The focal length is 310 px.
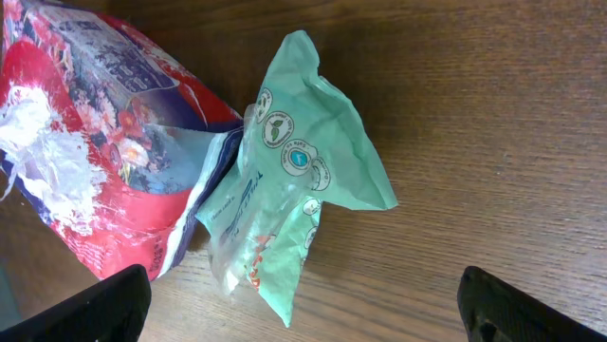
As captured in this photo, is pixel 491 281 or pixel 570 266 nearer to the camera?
pixel 491 281

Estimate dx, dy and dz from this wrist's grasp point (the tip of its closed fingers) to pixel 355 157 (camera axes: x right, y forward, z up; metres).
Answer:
(0.019, 0.012, 0.039)

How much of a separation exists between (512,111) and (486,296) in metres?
0.075

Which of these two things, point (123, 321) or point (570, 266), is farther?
point (570, 266)

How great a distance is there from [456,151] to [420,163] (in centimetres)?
1.5

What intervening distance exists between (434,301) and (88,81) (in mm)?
192

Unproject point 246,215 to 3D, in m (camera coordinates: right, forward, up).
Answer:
(-0.023, 0.131, -0.019)

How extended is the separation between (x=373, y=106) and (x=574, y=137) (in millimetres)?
75

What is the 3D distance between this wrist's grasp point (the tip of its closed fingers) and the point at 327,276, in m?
0.084

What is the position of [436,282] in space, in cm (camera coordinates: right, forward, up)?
(6.5, 14.7, -5.4)

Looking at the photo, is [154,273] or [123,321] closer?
[123,321]

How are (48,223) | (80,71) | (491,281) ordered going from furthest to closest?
(48,223) > (80,71) > (491,281)

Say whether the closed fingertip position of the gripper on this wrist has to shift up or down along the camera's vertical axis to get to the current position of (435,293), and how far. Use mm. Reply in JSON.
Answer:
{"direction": "down", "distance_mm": 25}

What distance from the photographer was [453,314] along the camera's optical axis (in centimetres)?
14.7

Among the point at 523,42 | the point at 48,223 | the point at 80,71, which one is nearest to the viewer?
the point at 523,42

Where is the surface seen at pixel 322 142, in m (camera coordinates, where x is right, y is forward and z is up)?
(0.008, 0.108, 0.009)

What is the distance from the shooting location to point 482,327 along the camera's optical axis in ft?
0.272

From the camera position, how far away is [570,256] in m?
0.121

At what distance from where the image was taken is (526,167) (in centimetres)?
12.0

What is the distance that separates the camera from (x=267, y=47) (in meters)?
0.156

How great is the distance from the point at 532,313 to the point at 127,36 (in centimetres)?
19.8

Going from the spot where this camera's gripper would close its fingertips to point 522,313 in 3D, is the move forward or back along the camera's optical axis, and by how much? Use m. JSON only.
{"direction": "back", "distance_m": 0.027}

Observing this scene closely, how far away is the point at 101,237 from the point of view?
15.9 cm

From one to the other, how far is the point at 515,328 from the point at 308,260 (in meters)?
0.117

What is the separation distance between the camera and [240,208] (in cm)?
13.8

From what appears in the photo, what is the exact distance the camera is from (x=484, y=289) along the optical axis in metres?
0.082

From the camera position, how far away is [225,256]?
0.463 ft
